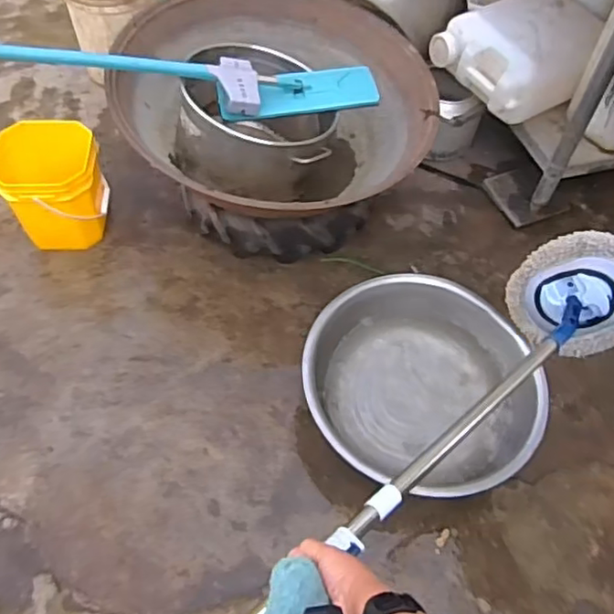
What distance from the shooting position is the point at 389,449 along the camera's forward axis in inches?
56.07

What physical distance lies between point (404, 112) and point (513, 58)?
0.316 metres

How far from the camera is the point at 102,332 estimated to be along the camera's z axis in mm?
1564

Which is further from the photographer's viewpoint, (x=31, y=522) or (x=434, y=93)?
(x=434, y=93)

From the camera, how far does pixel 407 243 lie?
5.939 feet

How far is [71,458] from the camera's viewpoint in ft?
4.529

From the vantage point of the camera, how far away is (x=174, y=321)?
160.1 cm

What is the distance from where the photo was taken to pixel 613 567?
1318 millimetres

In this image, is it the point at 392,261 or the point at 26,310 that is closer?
the point at 26,310

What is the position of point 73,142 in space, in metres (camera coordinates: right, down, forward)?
(-0.588, -0.413, 1.561)

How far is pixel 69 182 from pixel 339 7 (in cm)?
91.1

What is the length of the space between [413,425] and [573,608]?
480 mm

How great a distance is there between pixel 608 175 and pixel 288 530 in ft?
4.642

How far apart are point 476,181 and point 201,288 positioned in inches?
38.02

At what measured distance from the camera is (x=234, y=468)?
1.403m

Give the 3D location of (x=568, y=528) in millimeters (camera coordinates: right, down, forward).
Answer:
(577, 489, 1365)

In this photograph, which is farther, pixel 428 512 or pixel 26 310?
pixel 26 310

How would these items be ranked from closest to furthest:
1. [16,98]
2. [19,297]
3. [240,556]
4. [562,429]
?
[240,556] < [562,429] < [19,297] < [16,98]

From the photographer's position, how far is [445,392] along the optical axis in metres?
1.441

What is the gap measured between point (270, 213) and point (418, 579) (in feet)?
2.872

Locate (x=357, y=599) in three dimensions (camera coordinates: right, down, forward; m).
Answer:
(0.043, 0.246, 0.520)

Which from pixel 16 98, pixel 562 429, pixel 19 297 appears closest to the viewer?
pixel 562 429

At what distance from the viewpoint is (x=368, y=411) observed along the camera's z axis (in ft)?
4.862
